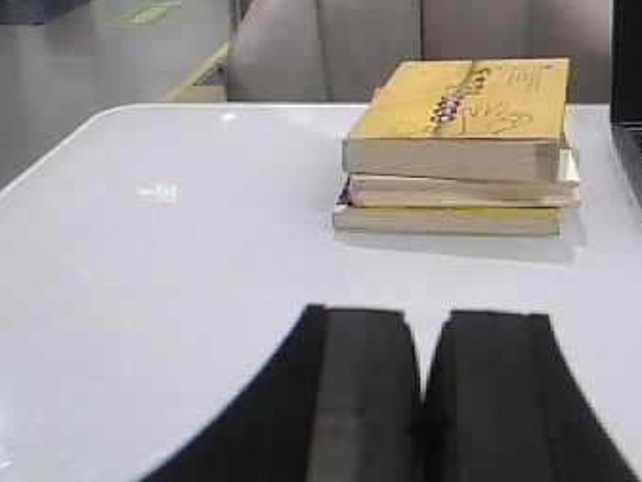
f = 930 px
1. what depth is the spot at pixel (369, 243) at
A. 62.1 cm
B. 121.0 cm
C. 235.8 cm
A
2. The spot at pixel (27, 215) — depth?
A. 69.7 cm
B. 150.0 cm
A
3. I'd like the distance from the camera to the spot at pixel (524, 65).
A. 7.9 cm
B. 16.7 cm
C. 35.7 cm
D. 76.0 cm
D
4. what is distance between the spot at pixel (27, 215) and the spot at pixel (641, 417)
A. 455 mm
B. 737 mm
A
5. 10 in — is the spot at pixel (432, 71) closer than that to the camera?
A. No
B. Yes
A
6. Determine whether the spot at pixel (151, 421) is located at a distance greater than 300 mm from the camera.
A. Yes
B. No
A
